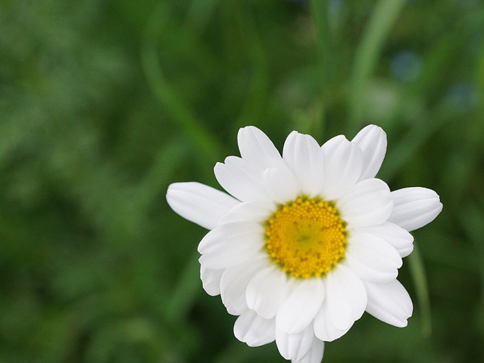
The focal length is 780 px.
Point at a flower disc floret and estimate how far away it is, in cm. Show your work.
Location: (306, 237)
Edges: (265, 246), (345, 229)
Span in the image = sqrt((345 - 265)^2 + (246 - 229)^2) = 82 px
Actual span ≈ 1.3 cm
Depth = focal length * actual span / span in the image = 780 * 1.3 / 82 = 12.4 cm
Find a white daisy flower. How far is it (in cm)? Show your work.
Location: (304, 237)
Edges: (173, 209), (412, 245)
Span in the image = sqrt((412 - 173)^2 + (245 - 209)^2) = 242 px
Actual span ≈ 3.6 cm
Depth = focal length * actual span / span in the image = 780 * 3.6 / 242 = 11.6 cm
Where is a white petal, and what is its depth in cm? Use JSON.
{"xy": [199, 203], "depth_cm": 11.7}
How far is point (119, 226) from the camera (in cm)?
18.4
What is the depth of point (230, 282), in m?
0.120
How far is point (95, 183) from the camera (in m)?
0.183
